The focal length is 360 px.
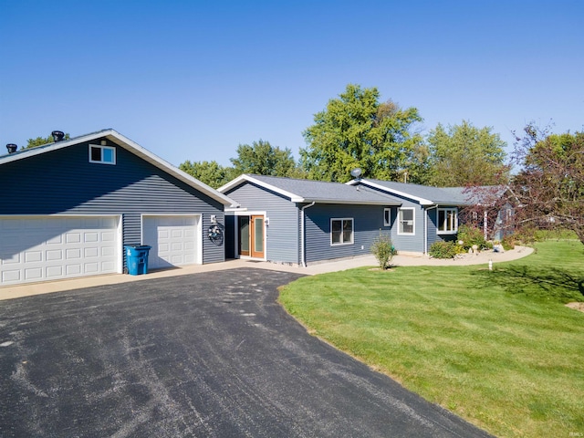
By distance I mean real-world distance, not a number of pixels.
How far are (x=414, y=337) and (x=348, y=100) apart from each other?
3644 cm

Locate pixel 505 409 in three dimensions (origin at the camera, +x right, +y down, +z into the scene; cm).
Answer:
(257, 229, 432)

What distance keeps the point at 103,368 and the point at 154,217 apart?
10341 millimetres

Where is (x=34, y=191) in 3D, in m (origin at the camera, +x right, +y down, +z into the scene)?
(-8.51, -0.92, 11.85)

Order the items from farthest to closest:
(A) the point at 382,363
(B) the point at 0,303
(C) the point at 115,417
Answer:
(B) the point at 0,303 → (A) the point at 382,363 → (C) the point at 115,417

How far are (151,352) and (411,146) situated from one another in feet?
123

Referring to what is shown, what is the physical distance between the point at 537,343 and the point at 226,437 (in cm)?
587

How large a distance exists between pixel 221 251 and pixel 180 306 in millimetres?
8249

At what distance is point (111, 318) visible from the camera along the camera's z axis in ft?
26.7

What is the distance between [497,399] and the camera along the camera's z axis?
4555mm

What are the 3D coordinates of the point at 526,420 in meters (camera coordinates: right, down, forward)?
(2.68, 2.31, 4.11)

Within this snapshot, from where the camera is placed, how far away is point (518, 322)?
7832 millimetres

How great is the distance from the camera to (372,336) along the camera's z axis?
687 cm

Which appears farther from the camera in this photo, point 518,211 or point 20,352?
point 518,211

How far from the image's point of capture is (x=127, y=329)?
7.39m

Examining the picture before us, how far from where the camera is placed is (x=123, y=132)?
13.8 meters

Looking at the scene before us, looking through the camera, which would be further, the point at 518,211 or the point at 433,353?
the point at 518,211

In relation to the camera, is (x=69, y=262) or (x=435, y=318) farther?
(x=69, y=262)

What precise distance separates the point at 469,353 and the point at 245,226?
1395 centimetres

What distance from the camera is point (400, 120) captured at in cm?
4003

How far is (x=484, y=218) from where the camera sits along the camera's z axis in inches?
433

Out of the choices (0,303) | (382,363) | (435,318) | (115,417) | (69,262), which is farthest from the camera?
(69,262)

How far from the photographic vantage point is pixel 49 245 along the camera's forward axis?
40.4 feet
